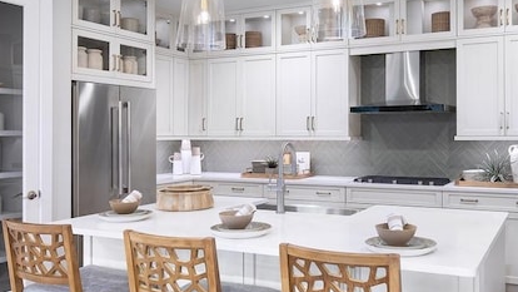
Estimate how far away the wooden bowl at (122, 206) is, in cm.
268.9
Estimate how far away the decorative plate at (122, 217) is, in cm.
264.9
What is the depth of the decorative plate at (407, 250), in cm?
193.1
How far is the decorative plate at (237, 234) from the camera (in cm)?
224.2
